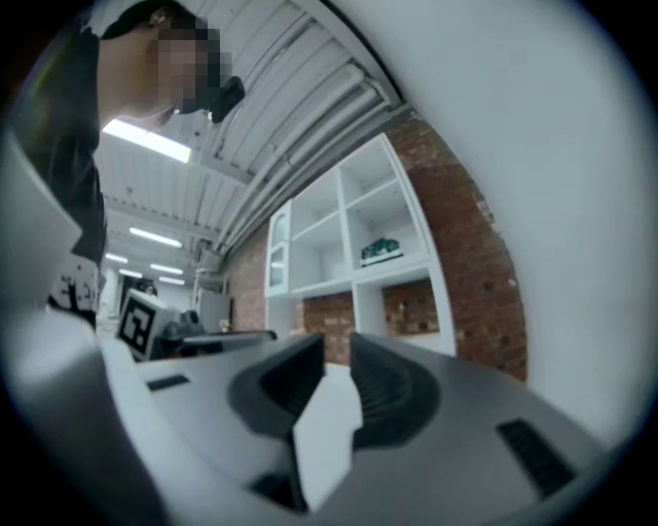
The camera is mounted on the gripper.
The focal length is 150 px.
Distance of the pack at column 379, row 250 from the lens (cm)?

53.5

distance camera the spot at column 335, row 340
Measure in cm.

90.8

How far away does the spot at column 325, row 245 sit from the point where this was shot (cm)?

100.5

